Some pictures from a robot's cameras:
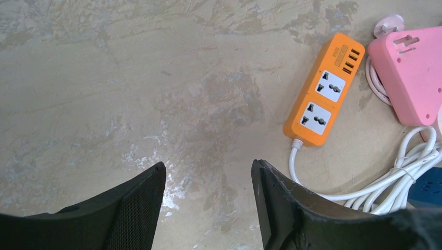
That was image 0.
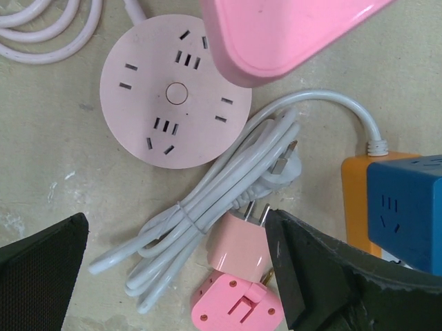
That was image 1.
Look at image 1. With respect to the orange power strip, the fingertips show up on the left side of the frame.
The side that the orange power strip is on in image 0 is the right.
